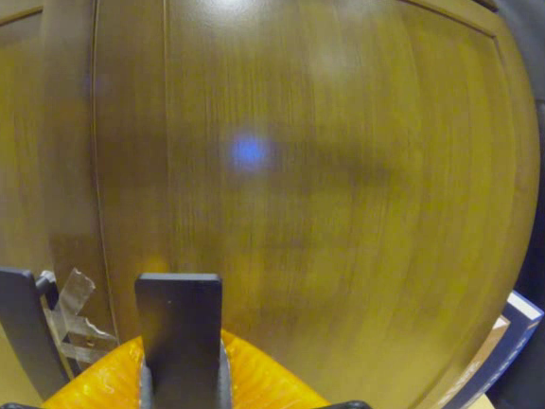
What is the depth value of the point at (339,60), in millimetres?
124 millimetres.
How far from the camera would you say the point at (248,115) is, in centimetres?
12.2 centimetres.
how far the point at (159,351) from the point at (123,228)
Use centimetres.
6.3 centimetres.
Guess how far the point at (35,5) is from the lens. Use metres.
0.090 metres.
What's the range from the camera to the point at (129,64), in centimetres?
10.7 centimetres.
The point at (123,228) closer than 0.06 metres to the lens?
No.
